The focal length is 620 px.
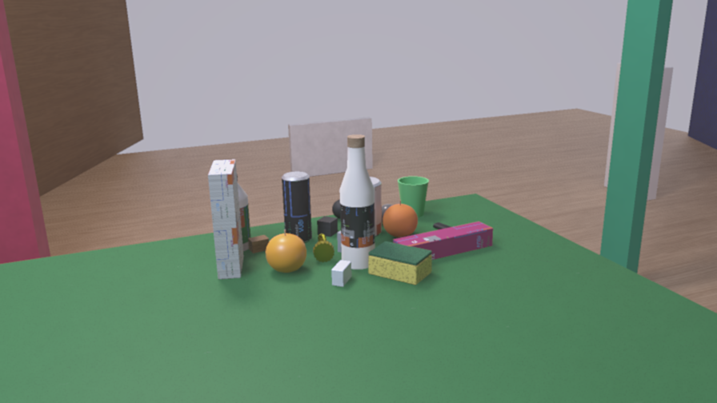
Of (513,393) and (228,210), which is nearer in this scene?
(513,393)

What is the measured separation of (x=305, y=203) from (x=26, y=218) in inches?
70.49

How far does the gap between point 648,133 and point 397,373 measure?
1.979 metres

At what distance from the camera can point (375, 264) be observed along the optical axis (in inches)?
41.69

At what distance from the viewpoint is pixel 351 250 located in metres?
1.086

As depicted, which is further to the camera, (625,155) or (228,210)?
(625,155)

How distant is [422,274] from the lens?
1040 millimetres

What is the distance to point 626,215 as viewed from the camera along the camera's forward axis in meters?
2.510

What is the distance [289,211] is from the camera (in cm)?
119.0

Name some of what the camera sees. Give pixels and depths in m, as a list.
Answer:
- box (226, 218): 1.033 m
- block (327, 225): 1.240 m

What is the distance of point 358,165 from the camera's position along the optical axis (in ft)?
3.448

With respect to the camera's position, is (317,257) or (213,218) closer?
(213,218)

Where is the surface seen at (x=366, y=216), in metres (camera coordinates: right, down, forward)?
(0.013, 0.025, 1.068)

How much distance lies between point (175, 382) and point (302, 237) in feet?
1.541

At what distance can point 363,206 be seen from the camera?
3.479 feet

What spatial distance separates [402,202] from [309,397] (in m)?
0.662

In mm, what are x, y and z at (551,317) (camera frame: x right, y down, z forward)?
(285, 170, 919)

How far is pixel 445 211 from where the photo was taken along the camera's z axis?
138.0 centimetres
